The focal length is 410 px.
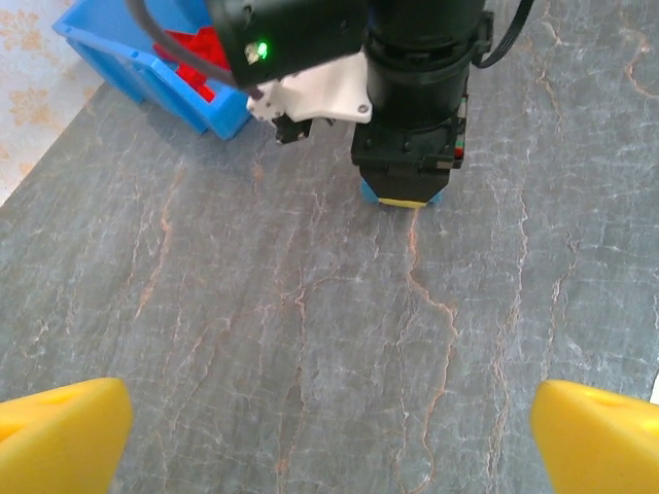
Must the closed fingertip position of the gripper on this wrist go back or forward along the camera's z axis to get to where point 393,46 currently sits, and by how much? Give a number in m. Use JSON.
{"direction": "forward", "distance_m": 0.103}

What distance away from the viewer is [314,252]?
0.357 meters

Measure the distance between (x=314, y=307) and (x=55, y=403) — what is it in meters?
0.263

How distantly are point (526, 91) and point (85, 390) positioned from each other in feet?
1.305

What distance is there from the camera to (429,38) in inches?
7.27

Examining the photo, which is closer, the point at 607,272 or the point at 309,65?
the point at 309,65

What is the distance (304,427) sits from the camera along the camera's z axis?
0.298 m

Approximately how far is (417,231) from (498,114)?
0.434ft

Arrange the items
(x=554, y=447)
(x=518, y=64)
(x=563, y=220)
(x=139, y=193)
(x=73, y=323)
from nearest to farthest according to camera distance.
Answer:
(x=554, y=447) → (x=563, y=220) → (x=518, y=64) → (x=73, y=323) → (x=139, y=193)

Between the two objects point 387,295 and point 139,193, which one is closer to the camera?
point 387,295

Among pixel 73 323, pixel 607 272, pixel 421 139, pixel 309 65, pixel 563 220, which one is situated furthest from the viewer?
pixel 73 323

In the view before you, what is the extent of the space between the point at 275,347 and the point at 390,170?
0.571ft

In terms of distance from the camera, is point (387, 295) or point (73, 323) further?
point (73, 323)

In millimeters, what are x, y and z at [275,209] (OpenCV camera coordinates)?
(-47, -37, 390)

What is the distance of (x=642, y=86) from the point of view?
0.327m

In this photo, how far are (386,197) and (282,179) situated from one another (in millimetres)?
140

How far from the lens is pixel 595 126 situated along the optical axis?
32.5cm

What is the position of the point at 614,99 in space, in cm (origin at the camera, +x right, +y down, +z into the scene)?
(23.8, -12.2, 33.0)

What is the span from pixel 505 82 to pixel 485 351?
0.247 meters

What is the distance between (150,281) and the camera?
0.402m

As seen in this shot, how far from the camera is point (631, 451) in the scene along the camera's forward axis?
0.215 feet

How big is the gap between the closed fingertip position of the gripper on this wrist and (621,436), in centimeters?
5.5

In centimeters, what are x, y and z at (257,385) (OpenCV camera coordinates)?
(-5.3, 11.0, 32.2)

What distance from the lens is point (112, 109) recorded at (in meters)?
0.549

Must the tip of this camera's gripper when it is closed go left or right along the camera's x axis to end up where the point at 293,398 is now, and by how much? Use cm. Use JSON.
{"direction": "left", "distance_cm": 2.5}

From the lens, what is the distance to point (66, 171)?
20.63 inches

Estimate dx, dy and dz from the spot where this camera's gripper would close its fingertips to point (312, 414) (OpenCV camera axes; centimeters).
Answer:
(-1.0, 8.9, 20.6)
